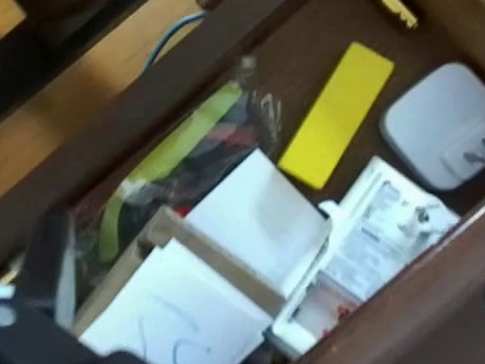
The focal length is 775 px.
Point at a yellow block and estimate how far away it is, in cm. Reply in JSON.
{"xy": [337, 114], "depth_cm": 44.4}
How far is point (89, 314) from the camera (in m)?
0.398
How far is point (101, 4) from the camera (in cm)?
89.7
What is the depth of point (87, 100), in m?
1.025
